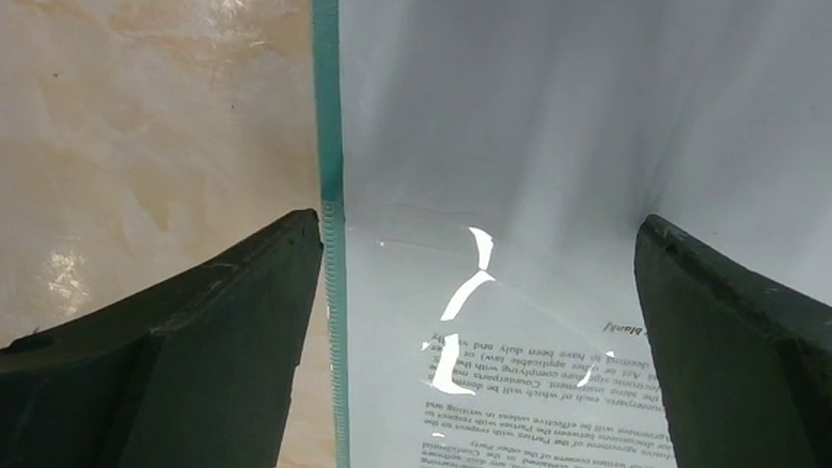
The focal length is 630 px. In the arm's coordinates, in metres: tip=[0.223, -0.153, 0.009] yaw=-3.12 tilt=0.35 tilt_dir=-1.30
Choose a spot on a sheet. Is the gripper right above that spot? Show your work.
Sheet: pixel (719, 19)
Where the gripper would land: (473, 223)
Offset right in the image ≈ 0.047 m
Offset up in the image ≈ 0.053 m
Image right, in the arm's axes = (cos(yaw), sin(yaw)) = (cos(-3.12), sin(-3.12)) = (-1.000, -0.022)
Image up, in the arm's axes = (-sin(yaw), cos(yaw)) = (0.022, -1.000)
Move = offset right × image right + offset up × image up = 0.047 × (-1.000, -0.022) + 0.053 × (0.022, -1.000) = (-0.046, -0.054) m
Goal = tip + move = (0.223, -0.153) + (-0.046, -0.054) = (0.177, -0.207) m
Distance to move = √((-0.046)² + (-0.054)²) = 0.071 m
Lined up (within 0.02 m)? 0.071 ≥ 0.02, so no
